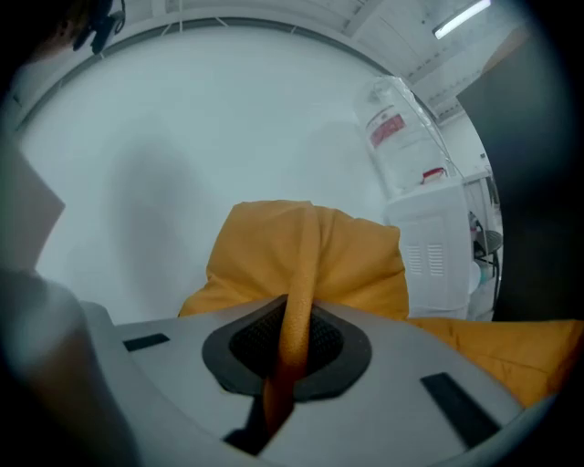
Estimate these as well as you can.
How far away does pixel column 172, row 271 sit from the point where this was shot? Don't use digits. Answer: twenty-eight centimetres
I want the one farther from the camera, pixel column 377, row 158 or pixel column 181, row 224. Answer: pixel column 377, row 158
What distance separates pixel column 211, row 173 from pixel column 181, row 224? Don't use digits. Answer: sixteen centimetres
Distance between pixel column 384, row 176 and pixel column 210, row 183 please
Don't use digits. Answer: sixty-two centimetres
Along the viewing direction, how far away is pixel column 210, row 183? Don't use digits. Answer: thirty-three centimetres
How long would a straight line from pixel column 377, row 163 to pixel column 172, row 271 be? Don't use digits. Answer: seventy-eight centimetres
How far off is pixel column 377, row 163 from whoever took this picture? Don't use digits. Answer: forty-eight centimetres
